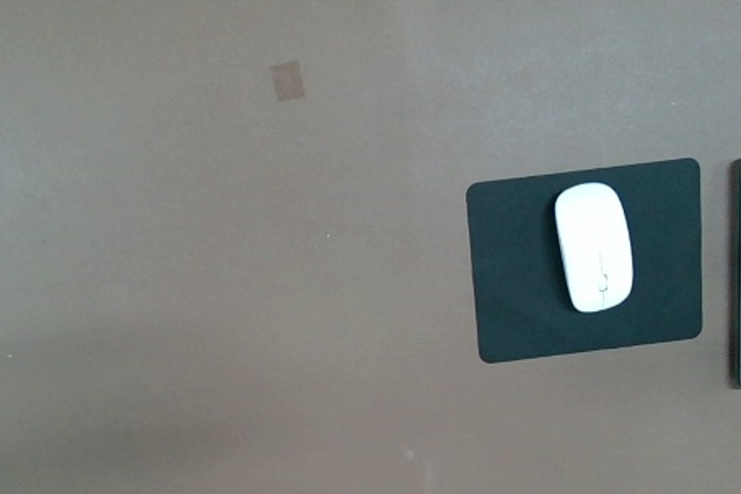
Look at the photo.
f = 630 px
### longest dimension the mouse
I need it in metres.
Best guess, 0.111 m.

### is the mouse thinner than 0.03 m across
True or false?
False

